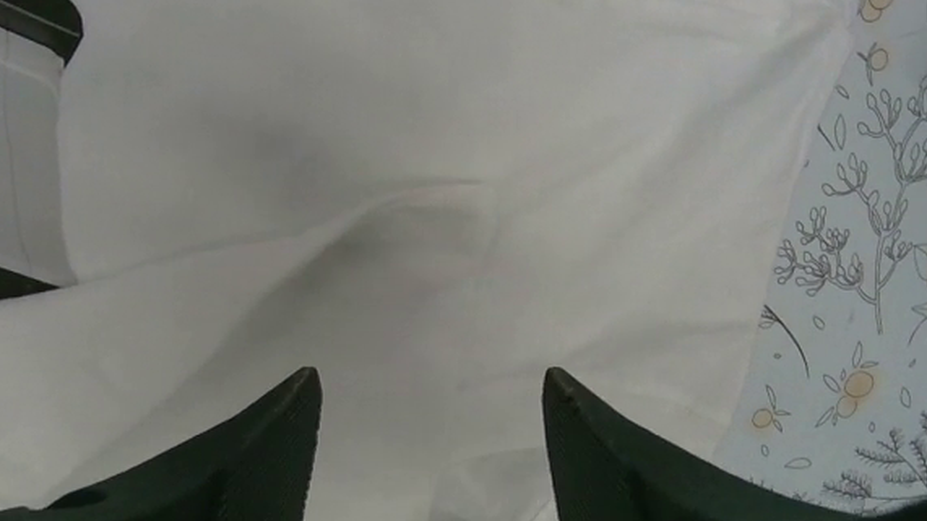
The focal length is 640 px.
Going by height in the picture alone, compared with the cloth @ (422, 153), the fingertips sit lower.
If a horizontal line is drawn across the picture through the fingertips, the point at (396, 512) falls below it.
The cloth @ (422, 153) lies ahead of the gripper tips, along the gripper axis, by 7.8 cm.
